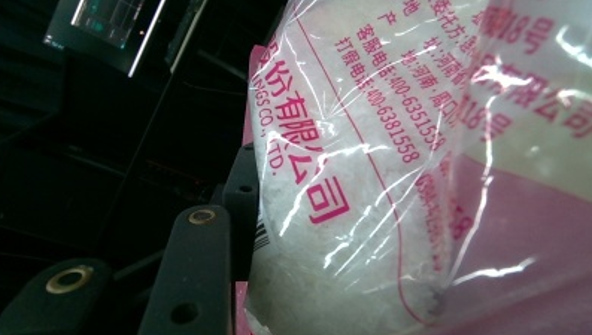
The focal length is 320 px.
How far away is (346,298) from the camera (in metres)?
0.07

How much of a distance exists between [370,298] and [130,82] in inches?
67.87

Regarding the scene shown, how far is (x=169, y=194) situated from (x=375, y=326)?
62.49 inches

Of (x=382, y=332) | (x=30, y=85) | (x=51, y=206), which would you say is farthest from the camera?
(x=30, y=85)

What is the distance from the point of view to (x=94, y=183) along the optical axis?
134.8 centimetres

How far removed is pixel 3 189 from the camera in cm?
121.6

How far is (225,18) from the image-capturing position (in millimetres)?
1536

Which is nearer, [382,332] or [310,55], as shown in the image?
[382,332]

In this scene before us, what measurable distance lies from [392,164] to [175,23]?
163.1cm

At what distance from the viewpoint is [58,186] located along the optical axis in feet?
4.25

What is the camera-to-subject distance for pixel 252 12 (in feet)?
5.14

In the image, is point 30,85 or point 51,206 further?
point 30,85

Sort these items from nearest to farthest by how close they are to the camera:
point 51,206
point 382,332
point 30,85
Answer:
point 382,332 < point 51,206 < point 30,85

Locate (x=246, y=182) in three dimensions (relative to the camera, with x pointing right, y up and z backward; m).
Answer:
(-0.014, -0.004, -0.090)

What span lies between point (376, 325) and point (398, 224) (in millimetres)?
22

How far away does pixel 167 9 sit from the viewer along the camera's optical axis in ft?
4.71

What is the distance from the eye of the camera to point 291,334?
7.3 cm

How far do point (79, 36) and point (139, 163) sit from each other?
66.1 centimetres

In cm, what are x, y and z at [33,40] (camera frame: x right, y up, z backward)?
(-130.9, 63.3, -160.1)

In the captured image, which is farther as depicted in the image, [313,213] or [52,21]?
[52,21]

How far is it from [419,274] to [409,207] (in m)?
0.01

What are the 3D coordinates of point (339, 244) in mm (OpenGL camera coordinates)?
(10, -18, -74)

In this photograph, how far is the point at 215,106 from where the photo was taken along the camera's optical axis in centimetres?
181.7
